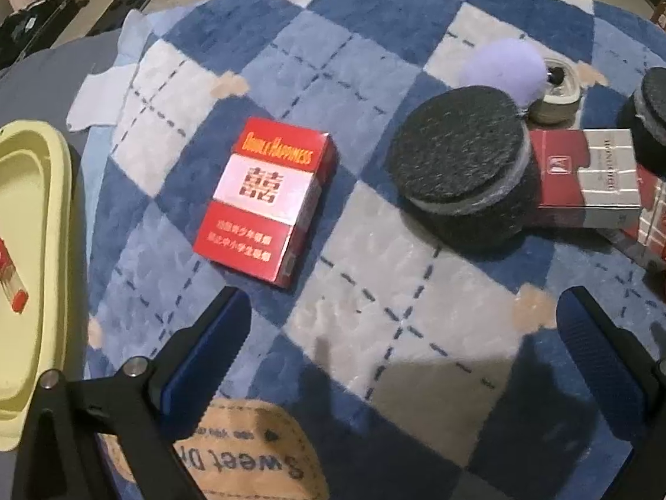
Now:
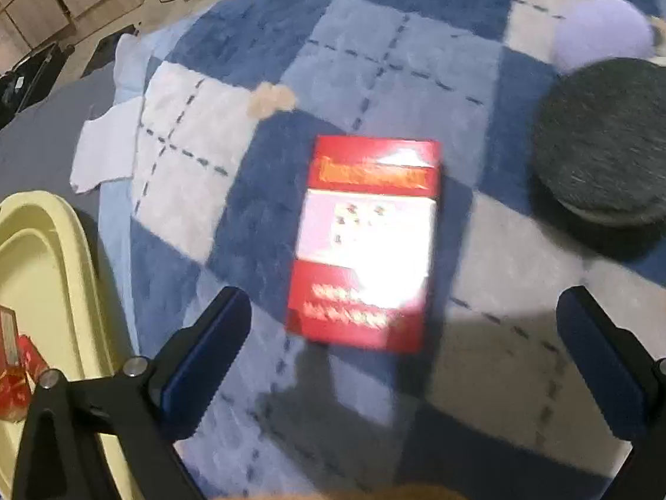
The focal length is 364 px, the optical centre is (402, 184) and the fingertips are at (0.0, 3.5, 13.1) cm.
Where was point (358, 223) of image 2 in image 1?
[258, 182]
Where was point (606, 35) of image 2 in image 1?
[499, 71]
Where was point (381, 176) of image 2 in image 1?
[282, 151]
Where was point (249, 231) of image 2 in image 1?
[190, 180]
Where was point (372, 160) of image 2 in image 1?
[281, 140]
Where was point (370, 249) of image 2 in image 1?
[262, 202]
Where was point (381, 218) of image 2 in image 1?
[275, 181]
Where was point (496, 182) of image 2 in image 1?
[376, 176]
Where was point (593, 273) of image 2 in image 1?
[442, 264]
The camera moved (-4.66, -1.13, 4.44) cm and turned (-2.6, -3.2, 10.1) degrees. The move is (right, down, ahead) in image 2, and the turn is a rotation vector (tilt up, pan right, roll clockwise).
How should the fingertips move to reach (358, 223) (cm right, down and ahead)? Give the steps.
In image 1: (258, 182)
Lens distortion: too large to triangulate
Estimated depth ≈ 13.6 cm
Right of the camera = (x − centre x) × depth ÷ focal length = (358 − 402) × 13.6 ÷ 364 = -1.6 cm
Down from the camera = (y − centre y) × depth ÷ focal length = (223 − 184) × 13.6 ÷ 364 = 1.5 cm
Offset = (right, down, depth) − fingertips = (-1.6, 1.5, 13.6) − (0.0, 3.5, 13.1) = (-1.6, -2.0, 0.5) cm
Between the fingers? maybe
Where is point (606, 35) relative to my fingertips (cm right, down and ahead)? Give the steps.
In image 1: (499, 71)
Lens distortion: too large to triangulate
Estimated depth ≈ 14.8 cm
Right of the camera ≈ 10.1 cm
Down from the camera ≈ -7.3 cm
Offset = (right, down, depth) − fingertips = (10.1, -7.3, 14.8) − (0.0, 3.5, 13.1) = (10.1, -10.8, 1.7) cm
Between the fingers? no
